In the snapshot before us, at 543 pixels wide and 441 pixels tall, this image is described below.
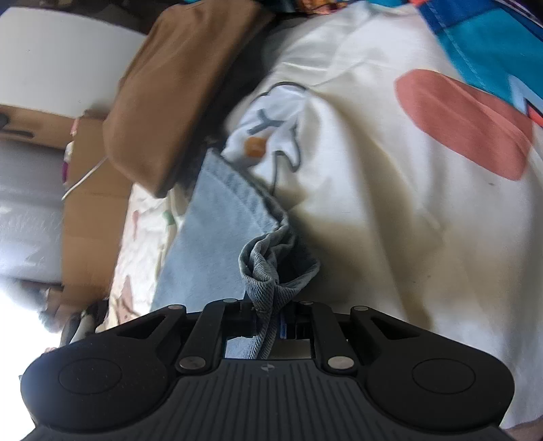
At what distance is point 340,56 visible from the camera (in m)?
0.17

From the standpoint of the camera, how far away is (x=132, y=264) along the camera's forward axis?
552 millimetres

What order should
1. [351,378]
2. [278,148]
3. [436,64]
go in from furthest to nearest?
[278,148], [436,64], [351,378]

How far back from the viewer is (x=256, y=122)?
0.24 meters

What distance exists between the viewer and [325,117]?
0.17 metres

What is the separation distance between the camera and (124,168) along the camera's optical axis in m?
0.31

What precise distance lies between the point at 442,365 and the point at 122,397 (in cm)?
7.8

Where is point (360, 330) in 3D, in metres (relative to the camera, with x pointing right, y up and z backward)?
(0.030, -0.034, -0.077)

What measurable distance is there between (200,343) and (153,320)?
0.03 meters

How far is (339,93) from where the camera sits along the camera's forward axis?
17.3cm

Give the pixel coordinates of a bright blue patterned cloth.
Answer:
(492, 44)

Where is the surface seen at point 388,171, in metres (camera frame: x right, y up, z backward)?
(0.075, 0.037, -0.147)

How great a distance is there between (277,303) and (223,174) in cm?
15.4

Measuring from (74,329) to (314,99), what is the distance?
50.54 inches

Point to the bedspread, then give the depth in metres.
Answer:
(390, 221), 0.144 metres

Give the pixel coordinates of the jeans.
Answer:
[265, 271]

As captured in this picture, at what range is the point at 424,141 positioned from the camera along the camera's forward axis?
0.400ft

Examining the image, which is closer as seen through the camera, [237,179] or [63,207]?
[237,179]

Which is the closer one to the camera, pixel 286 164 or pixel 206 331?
pixel 206 331

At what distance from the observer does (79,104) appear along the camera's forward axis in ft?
1.38
